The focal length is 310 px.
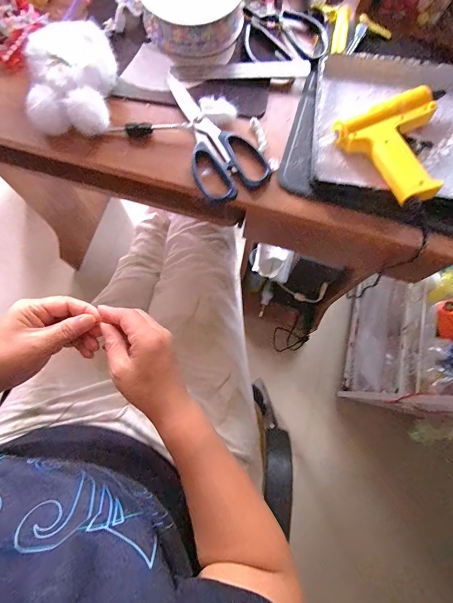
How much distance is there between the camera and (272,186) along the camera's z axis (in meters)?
0.35

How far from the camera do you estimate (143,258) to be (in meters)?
0.54

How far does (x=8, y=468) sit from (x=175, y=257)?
34.0 cm

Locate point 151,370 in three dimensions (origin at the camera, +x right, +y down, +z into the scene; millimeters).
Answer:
(-69, 65, 289)

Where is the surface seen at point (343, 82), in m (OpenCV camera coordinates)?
(0.141, -0.263, 0.374)

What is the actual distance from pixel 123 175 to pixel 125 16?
212mm

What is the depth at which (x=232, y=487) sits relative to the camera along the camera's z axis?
0.965ft

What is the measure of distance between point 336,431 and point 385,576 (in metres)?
0.49

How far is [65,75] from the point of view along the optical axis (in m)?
0.33

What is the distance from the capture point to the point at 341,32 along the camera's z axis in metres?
0.38

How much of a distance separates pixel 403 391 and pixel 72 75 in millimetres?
745

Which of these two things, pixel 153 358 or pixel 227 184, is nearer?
pixel 153 358

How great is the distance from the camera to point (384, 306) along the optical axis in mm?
836

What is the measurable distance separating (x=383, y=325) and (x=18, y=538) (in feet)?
2.74

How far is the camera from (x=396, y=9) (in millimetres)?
404

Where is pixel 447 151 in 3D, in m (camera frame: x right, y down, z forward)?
(0.255, -0.173, 0.360)

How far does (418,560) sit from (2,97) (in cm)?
148.9

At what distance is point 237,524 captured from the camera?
284 mm

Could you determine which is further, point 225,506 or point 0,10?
point 0,10

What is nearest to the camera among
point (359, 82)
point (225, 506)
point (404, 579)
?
point (225, 506)

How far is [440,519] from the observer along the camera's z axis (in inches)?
38.39

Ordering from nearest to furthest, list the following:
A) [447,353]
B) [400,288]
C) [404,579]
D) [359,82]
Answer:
[359,82] < [447,353] < [400,288] < [404,579]

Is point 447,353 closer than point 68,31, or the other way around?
point 68,31
